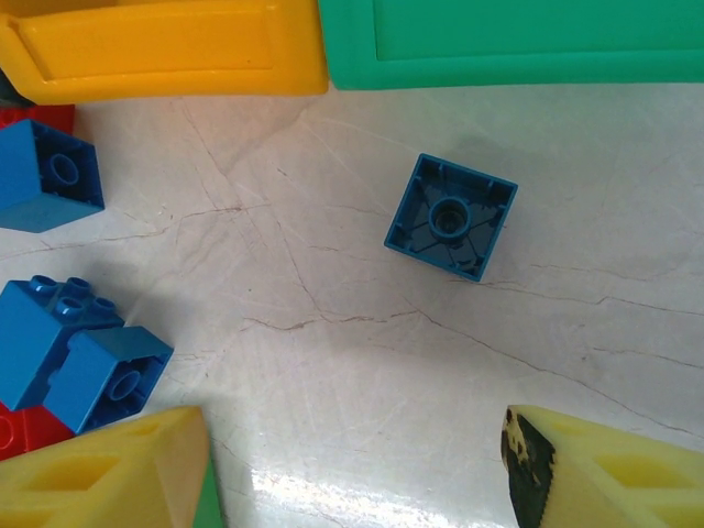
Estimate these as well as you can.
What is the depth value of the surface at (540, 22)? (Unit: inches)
approx. 4.4in
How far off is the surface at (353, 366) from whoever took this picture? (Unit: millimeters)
approx. 160mm
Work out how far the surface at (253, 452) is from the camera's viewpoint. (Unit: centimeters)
approx. 16.6cm
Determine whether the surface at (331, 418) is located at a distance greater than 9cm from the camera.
yes
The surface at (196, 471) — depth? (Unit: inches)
approx. 3.5in
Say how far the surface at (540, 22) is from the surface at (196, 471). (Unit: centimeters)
approx. 13.6cm
